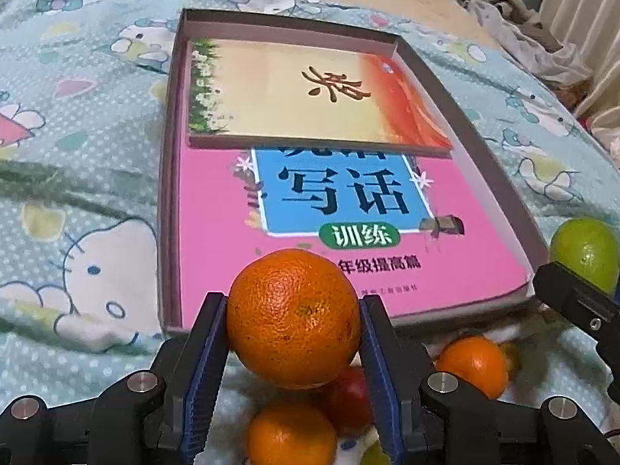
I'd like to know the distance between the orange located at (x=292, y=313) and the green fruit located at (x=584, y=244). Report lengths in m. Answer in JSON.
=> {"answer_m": 0.144}
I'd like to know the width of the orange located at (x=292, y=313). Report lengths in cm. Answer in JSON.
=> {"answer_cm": 3.6}
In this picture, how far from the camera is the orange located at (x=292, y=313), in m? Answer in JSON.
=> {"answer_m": 0.099}
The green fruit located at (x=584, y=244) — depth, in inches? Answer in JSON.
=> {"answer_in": 6.0}
